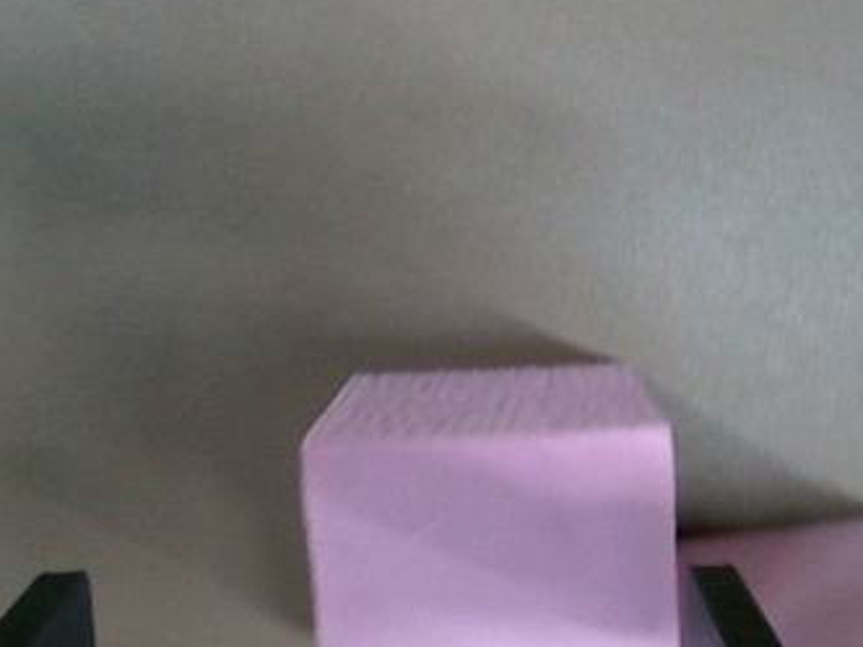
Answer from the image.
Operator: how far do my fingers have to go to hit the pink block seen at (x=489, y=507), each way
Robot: right: 16 mm, then up: 14 mm, then back: 4 mm
